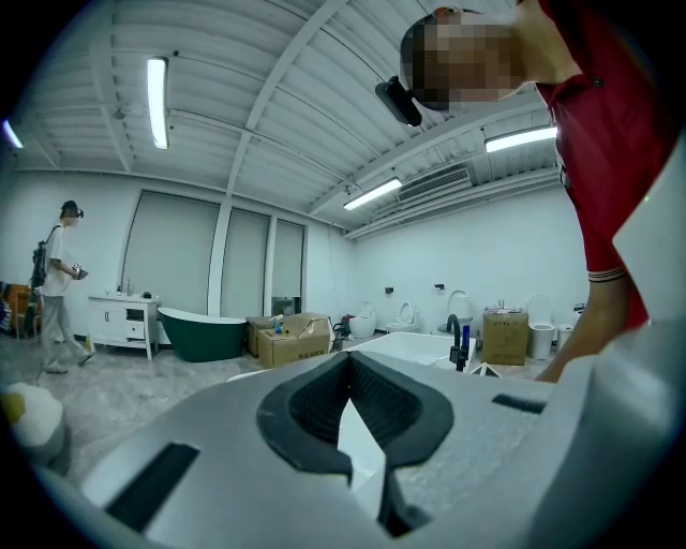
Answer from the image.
the surface at (456,277) observed depth: 2.85 metres.
range to the surface at (371,318): 3.82 metres.
closer one (the surface at (408,253), the surface at (247,371)): The surface at (247,371).
the surface at (276,151) camera range: 2.01 metres.
